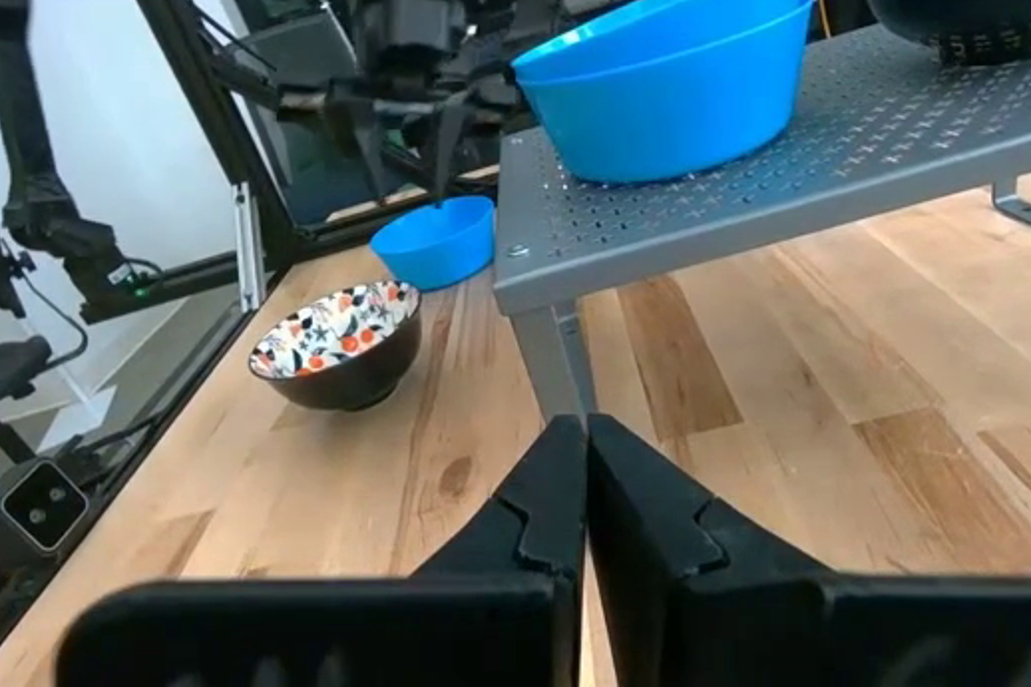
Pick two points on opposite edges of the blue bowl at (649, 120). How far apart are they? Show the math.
Actual size ≈ 9.8 cm
Edges: (554, 144), (801, 67)
Size in the image = sqrt((801 - 554)^2 + (144 - 67)^2) = 259 px
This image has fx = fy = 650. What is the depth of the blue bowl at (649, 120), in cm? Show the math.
Distance = focal length * actual size / size in the image = 650 * 9.8 / 259 = 24.6 cm
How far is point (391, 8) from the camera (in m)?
0.442
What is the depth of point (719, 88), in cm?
22.5
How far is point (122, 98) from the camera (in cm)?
246.5
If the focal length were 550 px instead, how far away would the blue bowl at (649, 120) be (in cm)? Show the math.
Distance = focal length * actual size / size in the image = 550 * 9.8 / 259 = 20.8 cm
